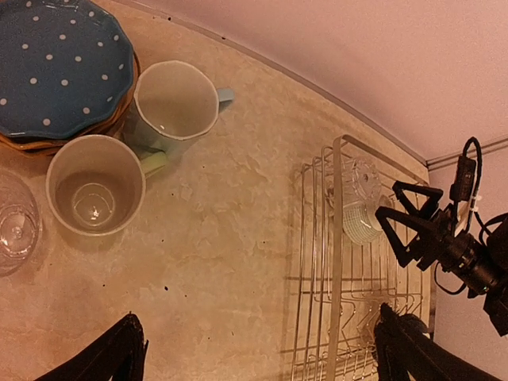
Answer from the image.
Suppose someone nudged the light blue mug farther from the gripper. In the camera's view, would it shift left or right?
left

Which vertical line of a 3x3 composition grid lies farther from the light blue mug: right or left?
right

